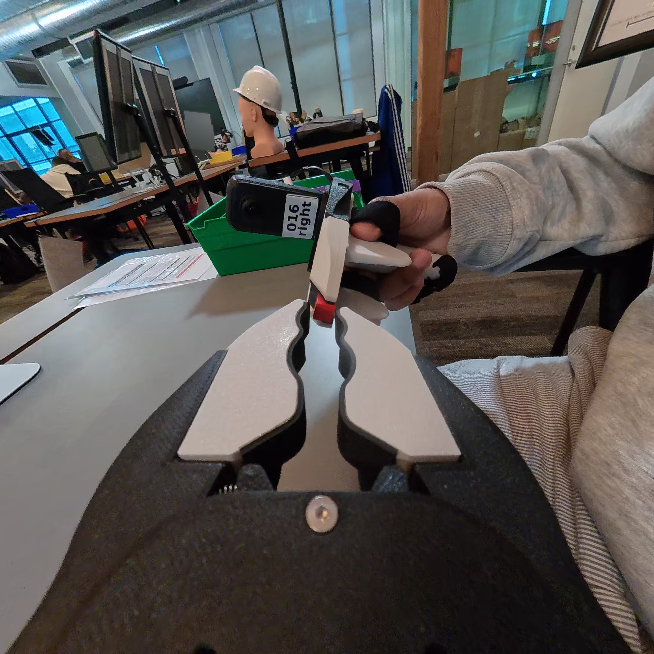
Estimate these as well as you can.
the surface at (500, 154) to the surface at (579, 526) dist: 31 centimeters.
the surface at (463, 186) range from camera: 24 centimeters.
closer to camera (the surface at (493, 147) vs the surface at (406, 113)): The surface at (493, 147).
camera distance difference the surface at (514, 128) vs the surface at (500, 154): 322 centimeters.
